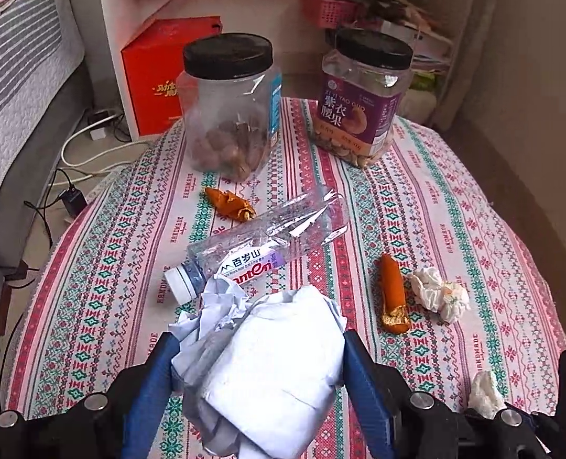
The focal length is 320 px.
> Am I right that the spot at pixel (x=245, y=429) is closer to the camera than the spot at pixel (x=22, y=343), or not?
Yes
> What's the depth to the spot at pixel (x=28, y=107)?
0.542m
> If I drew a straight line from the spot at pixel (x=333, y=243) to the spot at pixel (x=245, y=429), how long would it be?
0.279m
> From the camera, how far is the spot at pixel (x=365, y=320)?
0.289m
